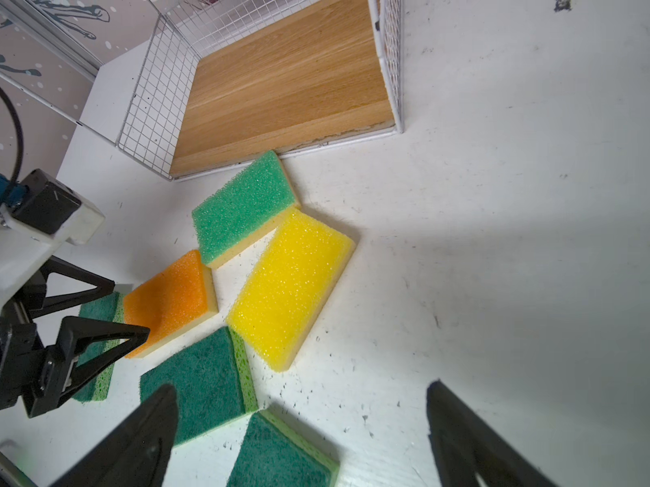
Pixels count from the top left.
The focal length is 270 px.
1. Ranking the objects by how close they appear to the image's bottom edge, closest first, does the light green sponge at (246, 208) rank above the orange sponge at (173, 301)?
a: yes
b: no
b
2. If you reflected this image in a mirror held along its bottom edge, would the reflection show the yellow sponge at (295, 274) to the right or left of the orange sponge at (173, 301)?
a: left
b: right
b
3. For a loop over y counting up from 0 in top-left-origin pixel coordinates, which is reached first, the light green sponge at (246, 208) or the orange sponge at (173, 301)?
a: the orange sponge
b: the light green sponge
b
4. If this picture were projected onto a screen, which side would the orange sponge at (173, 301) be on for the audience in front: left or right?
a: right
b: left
b
